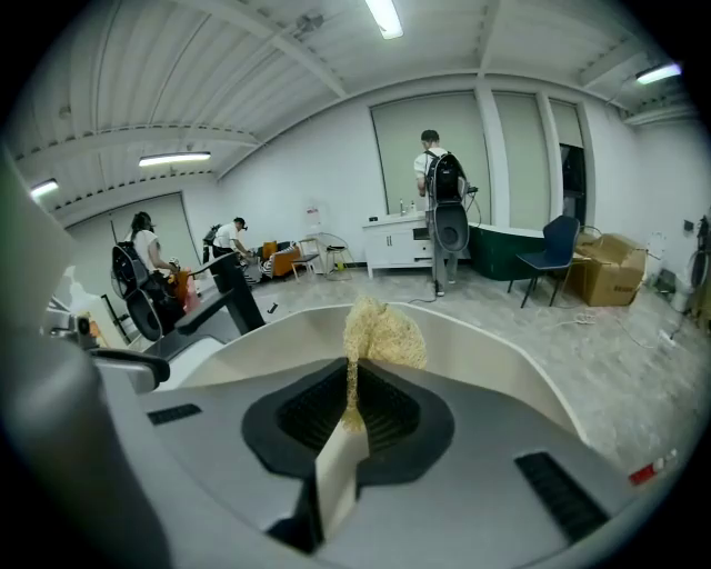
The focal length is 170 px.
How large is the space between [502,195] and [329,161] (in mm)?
2605

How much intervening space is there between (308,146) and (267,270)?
234.6cm

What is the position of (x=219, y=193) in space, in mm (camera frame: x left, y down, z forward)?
(3468, -2158, 3303)

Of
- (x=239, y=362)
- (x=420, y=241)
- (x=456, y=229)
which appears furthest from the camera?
(x=420, y=241)

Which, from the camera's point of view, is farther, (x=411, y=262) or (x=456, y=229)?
(x=411, y=262)

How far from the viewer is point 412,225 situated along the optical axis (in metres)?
1.910

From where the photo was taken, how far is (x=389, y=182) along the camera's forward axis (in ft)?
7.671

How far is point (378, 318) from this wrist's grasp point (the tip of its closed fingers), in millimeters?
36

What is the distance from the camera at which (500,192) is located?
1.650 m

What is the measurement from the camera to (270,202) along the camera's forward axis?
3.018 m

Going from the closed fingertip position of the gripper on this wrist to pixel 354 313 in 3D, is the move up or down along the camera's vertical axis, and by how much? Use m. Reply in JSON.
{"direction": "up", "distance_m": 0.027}

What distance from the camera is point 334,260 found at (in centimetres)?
295.6

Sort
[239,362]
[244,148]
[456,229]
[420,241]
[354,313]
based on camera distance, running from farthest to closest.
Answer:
[244,148] > [420,241] > [456,229] > [239,362] > [354,313]

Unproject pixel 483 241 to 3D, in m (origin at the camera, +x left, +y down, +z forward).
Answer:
(-1.456, -0.417, 1.606)

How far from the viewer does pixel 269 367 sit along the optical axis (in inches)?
6.94

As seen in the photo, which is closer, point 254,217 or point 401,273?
point 401,273

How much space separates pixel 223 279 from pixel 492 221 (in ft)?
9.343

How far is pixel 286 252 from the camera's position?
302.4 cm

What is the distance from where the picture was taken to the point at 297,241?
124.98 inches

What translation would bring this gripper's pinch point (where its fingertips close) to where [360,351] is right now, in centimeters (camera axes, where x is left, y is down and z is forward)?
(-1.1, -0.1, 0.6)

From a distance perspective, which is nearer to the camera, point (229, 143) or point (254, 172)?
point (229, 143)

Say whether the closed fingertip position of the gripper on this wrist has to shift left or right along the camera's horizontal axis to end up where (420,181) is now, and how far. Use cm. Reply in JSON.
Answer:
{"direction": "right", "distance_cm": 64.3}

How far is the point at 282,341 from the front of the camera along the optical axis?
181 millimetres

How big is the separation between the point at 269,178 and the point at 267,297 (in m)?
2.327

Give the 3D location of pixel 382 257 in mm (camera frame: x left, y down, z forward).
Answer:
(-369, -287, 2232)

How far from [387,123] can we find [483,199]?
179.8 centimetres

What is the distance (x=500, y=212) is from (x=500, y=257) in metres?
0.776
